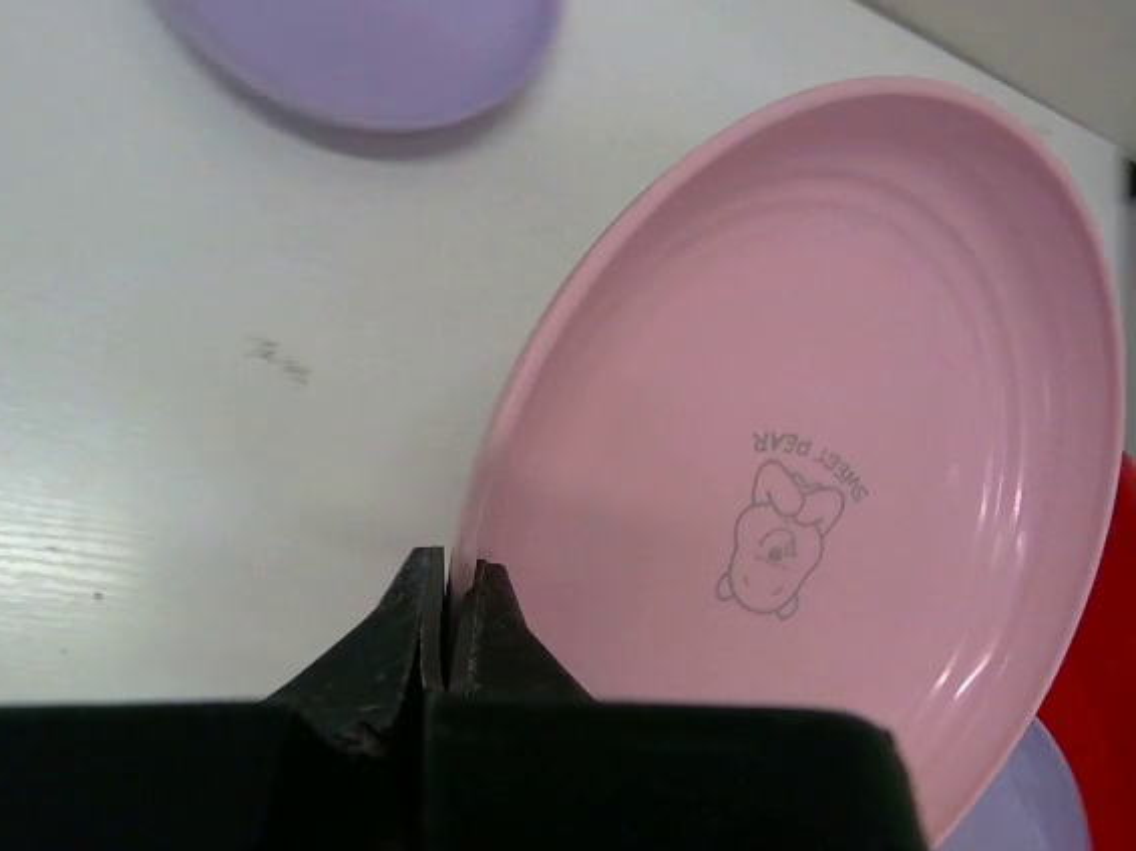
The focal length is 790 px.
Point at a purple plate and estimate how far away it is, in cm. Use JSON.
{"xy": [360, 43], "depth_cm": 35.9}
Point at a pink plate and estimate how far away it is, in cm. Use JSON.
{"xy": [815, 443], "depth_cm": 18.7}
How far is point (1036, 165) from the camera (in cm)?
16.4
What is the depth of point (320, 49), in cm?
35.1
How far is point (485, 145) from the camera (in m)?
0.38
